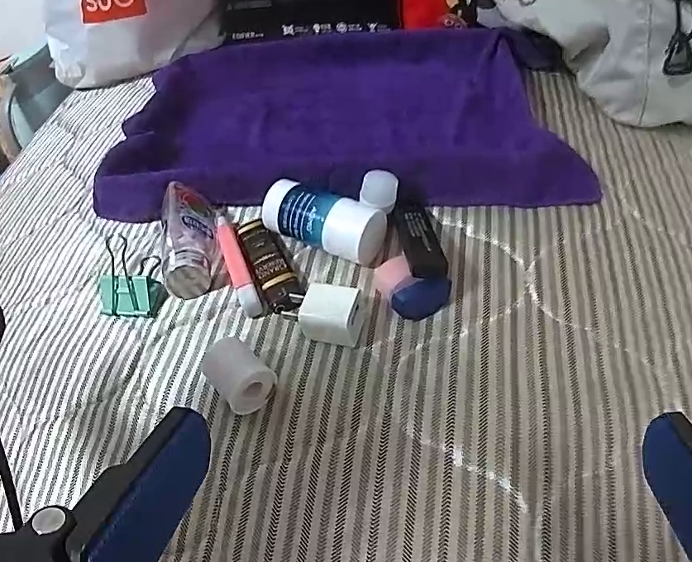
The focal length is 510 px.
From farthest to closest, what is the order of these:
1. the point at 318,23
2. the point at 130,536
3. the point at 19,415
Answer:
the point at 318,23, the point at 19,415, the point at 130,536

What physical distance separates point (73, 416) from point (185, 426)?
228 mm

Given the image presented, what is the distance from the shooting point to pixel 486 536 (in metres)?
0.203

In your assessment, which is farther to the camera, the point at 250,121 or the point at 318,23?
the point at 318,23

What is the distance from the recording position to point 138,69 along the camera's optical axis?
534mm

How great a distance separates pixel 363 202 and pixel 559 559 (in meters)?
0.235

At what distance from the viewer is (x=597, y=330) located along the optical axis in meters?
0.260

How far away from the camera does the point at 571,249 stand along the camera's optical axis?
0.981 feet

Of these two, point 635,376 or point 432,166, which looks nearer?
point 635,376

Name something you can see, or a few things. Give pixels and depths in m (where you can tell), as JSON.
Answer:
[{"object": "pink tube", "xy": [238, 262], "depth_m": 0.315}, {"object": "grey Nike pouch", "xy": [675, 18], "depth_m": 0.287}, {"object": "white charger cube", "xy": [333, 314], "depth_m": 0.267}, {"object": "white tape roll", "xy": [241, 376], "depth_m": 0.248}, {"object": "green binder clip", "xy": [131, 293], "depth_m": 0.316}, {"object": "clear bottle", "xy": [188, 237]}]

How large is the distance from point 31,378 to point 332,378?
0.215m

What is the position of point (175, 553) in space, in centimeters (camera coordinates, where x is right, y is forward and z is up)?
(-9.0, 21.8, -13.4)

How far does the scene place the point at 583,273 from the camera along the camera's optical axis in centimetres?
28.6

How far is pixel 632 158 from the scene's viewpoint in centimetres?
34.8

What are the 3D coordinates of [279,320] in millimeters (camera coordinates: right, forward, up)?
(-40, 301, -23)

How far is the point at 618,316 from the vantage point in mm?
263

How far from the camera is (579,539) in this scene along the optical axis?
193 mm

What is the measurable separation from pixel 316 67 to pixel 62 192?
27.9cm
